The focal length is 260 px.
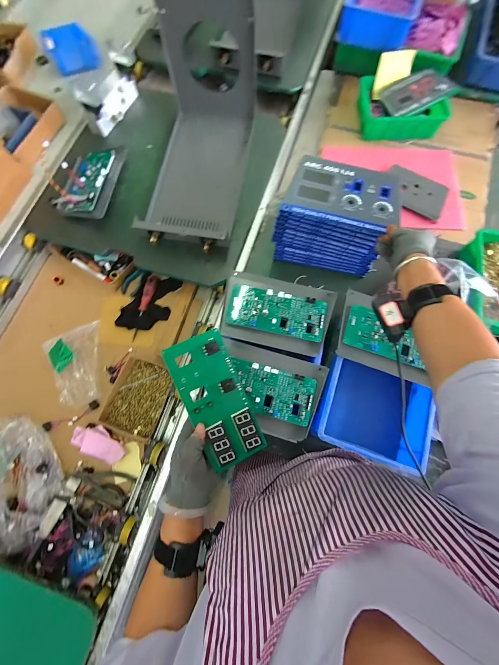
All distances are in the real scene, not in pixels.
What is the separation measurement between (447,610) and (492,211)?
7.257ft

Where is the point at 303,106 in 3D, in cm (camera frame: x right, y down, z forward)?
(17.1, -71.2, 83.5)

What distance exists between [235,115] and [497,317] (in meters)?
0.907

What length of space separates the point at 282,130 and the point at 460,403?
881 millimetres

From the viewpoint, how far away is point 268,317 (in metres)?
0.531

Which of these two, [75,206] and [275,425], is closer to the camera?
[275,425]

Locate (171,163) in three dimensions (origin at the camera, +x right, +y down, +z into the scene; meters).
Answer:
(-0.228, -0.493, 0.773)

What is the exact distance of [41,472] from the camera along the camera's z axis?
579 millimetres

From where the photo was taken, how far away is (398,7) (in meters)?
0.822

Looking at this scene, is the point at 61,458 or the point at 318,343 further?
the point at 61,458

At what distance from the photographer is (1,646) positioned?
18.09 inches

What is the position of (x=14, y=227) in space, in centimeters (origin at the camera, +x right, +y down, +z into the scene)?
(-63.5, -28.3, 71.8)

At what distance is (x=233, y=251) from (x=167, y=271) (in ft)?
0.597

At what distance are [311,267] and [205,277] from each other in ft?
0.903

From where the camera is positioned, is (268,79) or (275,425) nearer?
(275,425)

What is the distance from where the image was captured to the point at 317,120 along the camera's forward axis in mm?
866

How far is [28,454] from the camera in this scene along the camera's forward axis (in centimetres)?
59.2

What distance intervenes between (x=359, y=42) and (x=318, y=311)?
2.807ft

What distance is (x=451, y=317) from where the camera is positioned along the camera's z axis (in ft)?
1.094

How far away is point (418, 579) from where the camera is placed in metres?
0.181

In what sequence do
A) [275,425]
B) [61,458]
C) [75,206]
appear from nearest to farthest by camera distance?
1. [275,425]
2. [61,458]
3. [75,206]

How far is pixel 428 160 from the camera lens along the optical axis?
80.9cm

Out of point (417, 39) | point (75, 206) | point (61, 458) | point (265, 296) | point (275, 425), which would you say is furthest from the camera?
point (417, 39)
